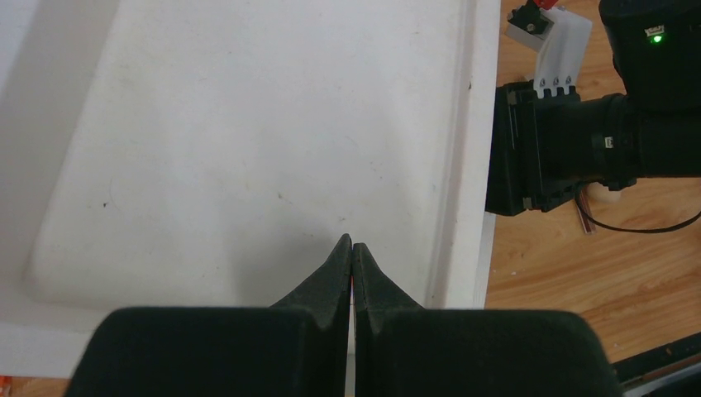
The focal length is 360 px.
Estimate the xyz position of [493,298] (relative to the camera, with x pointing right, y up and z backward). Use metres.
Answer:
(0.163, -0.116, -0.425)

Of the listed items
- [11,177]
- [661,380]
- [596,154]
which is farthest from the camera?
[661,380]

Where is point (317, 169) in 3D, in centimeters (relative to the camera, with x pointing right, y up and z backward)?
(-1.8, 1.5, -16.0)

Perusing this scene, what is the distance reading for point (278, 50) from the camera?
0.164 metres

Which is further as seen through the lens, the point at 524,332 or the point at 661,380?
the point at 661,380

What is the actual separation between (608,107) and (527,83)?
0.055m

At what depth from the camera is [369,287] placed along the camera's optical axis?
9.3 cm

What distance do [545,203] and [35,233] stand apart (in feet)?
0.964

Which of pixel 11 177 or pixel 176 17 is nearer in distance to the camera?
pixel 11 177

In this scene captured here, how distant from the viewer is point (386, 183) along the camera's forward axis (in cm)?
16.3

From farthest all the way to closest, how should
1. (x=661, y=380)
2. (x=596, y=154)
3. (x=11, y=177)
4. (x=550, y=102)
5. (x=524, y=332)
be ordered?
(x=661, y=380)
(x=550, y=102)
(x=596, y=154)
(x=11, y=177)
(x=524, y=332)

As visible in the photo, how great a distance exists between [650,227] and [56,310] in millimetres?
631

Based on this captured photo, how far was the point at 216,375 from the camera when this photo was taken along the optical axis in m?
0.031

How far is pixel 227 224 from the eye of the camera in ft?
0.487

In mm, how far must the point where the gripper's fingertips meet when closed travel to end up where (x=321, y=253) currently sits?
16

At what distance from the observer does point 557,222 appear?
46.1 centimetres

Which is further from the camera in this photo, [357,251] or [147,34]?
[147,34]

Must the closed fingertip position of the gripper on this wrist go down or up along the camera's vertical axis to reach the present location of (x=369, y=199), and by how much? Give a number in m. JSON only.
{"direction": "up", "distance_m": 0.020}

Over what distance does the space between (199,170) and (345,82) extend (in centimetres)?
7.7

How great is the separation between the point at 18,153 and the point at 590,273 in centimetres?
55.0

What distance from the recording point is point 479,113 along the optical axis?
172mm

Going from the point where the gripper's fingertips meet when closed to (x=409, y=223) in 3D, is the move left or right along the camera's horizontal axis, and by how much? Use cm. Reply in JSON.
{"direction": "right", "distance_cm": 2.4}

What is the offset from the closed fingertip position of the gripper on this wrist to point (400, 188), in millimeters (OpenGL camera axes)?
(21, 25, -14)

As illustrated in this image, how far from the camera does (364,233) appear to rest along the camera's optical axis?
0.521 ft

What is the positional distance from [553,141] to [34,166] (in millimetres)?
288

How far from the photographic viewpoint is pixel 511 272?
1.429 feet

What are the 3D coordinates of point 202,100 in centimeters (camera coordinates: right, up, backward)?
(-6.7, 4.4, -15.4)
